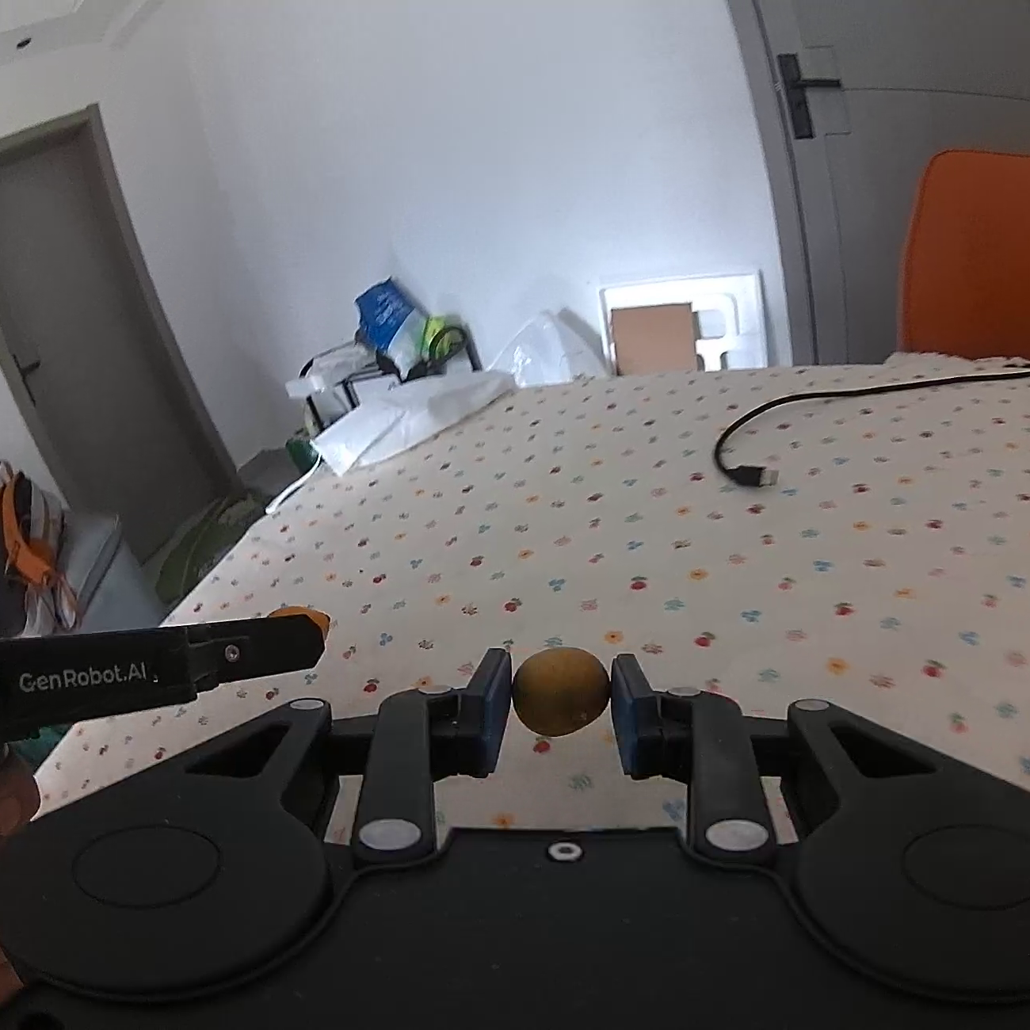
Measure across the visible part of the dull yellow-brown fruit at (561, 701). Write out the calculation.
Physical span ~ 2.0 cm
Endpoints: (561, 647), (561, 736)
Span in pixels = 736 - 647 = 89 px
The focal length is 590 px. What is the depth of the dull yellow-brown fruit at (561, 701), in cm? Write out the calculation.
Distance = focal length * physical span / span in pixels = 590 * 2.0 / 89 = 13.3 cm
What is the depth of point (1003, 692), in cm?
15.9
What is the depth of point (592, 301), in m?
1.676
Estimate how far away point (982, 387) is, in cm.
32.4
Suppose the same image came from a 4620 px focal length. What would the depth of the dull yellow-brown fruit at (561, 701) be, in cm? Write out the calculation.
Distance = focal length * physical span / span in pixels = 4620 * 2.0 / 89 = 103.8 cm
